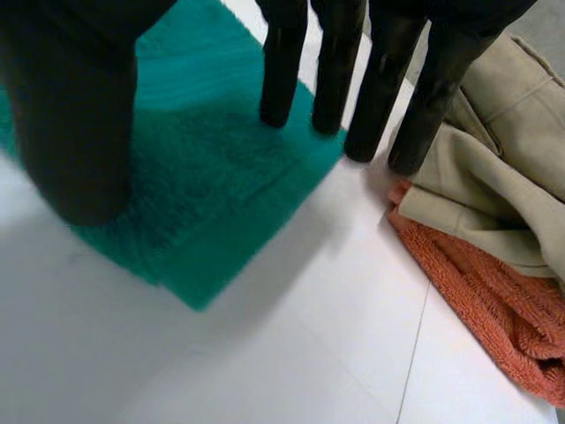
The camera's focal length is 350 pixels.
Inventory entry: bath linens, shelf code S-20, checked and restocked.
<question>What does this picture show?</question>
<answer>A black robotic hand is over a green towel on a white surface, with beige fabric and an orange towel off to the right.</answer>
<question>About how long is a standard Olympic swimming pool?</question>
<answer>50 metres</answer>
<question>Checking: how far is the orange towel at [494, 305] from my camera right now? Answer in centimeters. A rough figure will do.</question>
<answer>22 centimeters.</answer>
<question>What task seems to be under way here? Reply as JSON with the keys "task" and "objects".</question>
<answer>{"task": "handling or folding laundry", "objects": ["green towel", "beige fabric", "orange towel"]}</answer>
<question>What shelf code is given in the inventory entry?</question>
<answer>The shelf code is S-20.</answer>
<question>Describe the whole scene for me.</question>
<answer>Black gripper fingers reach in from the top of the view over a green towel lying on a white surface. To the right, a piece of beige fabric rests on top of a crumpled orange towel. A thin dark seam runs across the white surface.</answer>
